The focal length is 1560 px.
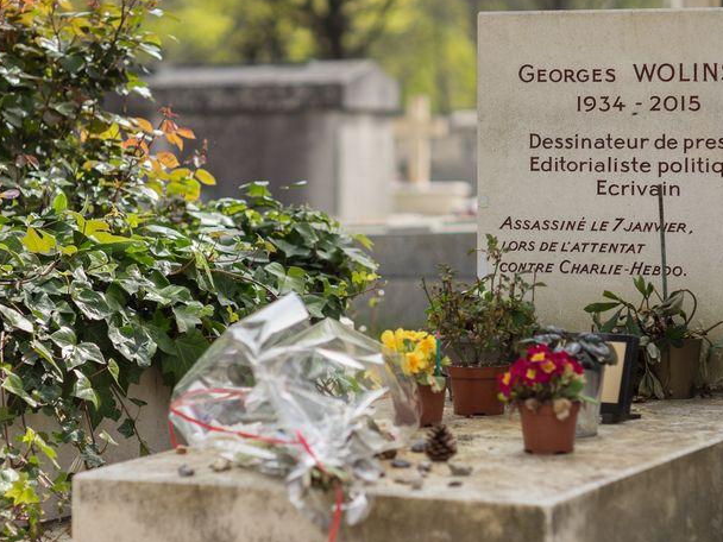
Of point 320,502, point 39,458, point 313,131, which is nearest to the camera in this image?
point 320,502

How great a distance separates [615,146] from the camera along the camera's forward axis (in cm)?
636

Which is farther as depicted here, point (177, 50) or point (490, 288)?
point (177, 50)

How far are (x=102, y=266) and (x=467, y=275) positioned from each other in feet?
16.2

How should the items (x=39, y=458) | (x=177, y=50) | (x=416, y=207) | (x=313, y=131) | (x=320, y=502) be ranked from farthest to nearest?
(x=177, y=50) > (x=416, y=207) > (x=313, y=131) > (x=39, y=458) > (x=320, y=502)

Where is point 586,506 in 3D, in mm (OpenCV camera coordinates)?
(624, 653, 4335)

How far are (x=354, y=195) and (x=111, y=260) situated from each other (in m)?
8.93

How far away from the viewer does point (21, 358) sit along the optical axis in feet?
18.5

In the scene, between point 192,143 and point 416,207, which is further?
point 416,207

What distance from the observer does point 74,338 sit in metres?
5.70

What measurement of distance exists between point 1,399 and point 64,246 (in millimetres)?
652

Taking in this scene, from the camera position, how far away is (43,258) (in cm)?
601

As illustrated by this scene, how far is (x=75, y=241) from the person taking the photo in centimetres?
621

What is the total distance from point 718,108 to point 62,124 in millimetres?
2832

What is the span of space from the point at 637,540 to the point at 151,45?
3.49 meters

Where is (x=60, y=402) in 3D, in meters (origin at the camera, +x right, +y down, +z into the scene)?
(-1.10, 0.48, 5.70)

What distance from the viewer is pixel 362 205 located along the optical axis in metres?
15.3

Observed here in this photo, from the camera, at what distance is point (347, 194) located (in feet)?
48.2

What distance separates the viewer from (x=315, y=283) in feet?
22.7

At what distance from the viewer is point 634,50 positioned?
6.32 meters

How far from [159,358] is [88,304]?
17.8 inches

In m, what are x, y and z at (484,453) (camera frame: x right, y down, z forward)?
(0.39, 0.57, 4.92)
